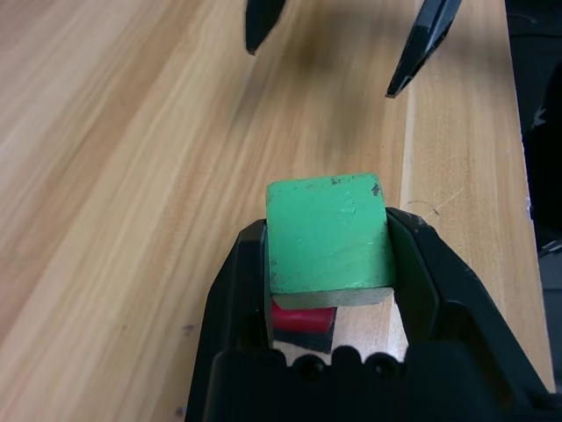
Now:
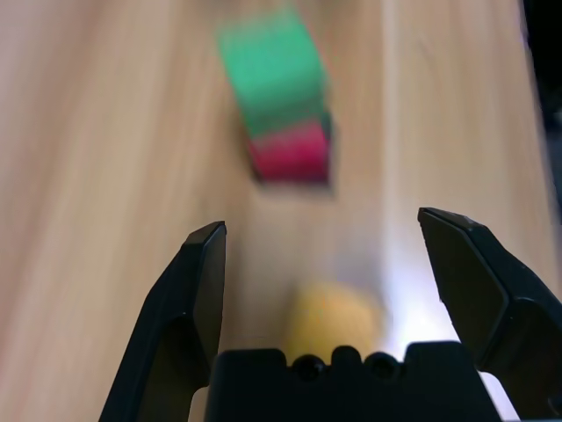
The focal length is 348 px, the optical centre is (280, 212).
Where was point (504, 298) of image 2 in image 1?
on the gripper
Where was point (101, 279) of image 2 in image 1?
[45, 403]
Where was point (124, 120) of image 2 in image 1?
[116, 220]
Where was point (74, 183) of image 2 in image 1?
[46, 279]
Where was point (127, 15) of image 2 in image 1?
[145, 113]
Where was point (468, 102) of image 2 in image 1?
hidden
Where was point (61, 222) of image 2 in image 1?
[19, 324]
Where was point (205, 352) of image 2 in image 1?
on the gripper
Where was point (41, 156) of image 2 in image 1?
[19, 242]
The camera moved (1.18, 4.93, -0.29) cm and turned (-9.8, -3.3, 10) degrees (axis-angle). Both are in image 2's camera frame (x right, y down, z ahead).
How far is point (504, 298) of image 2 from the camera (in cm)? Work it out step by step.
Same point in image 1: it moves with the camera, so can't triangulate
Estimated depth ≈ 7.6 cm
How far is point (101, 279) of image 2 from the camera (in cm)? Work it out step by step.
Same point in image 1: (45, 403)
Lens distortion: small
Without the rotation = (45, 403) rotated by (9.8, 3.3, -10) degrees = (117, 358)
Shift in y = 358 - 279 = 79 px
Pixels from centre = 358 - 212 = 146 px
Depth = (focal length × move down - pixels from centre × move ahead) / shift = (348 × 4.93 - 146 × (-0.29)) / 79 = (1715.64 - (-42.34)) / 79 = 1757.98 / 79 = 22.3 cm
